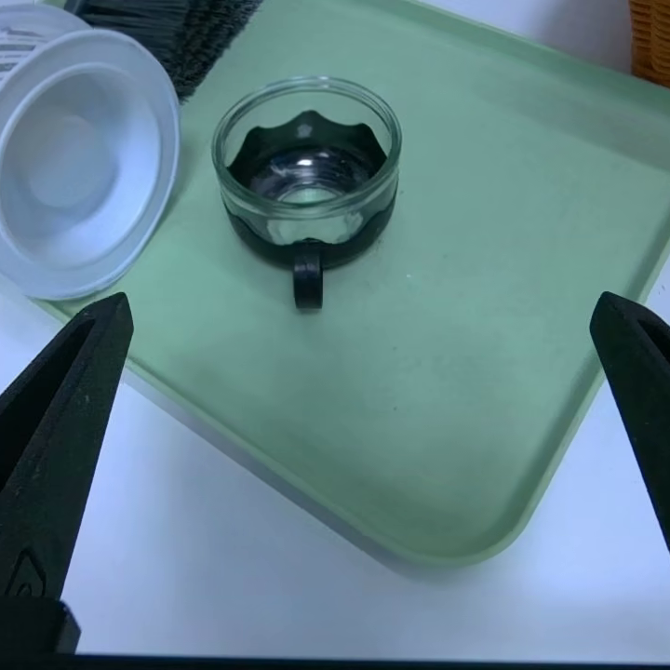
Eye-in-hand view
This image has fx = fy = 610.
The breadth of the cup at pixel (308, 138) is about eight centimetres.
In camera coordinates, the green tray at pixel (403, 398) has a depth of twenty-four centimetres.
